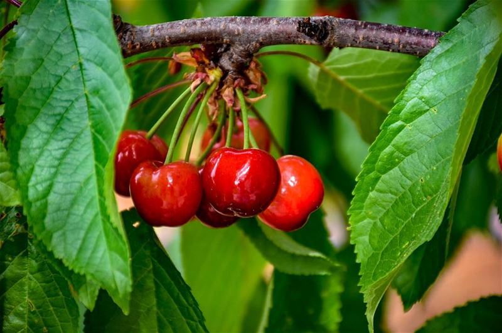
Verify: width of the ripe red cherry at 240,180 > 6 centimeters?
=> nope
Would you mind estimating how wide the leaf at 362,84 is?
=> 4.0 centimeters
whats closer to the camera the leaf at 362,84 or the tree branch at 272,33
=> the tree branch
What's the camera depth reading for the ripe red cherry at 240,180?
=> 28.5 centimeters
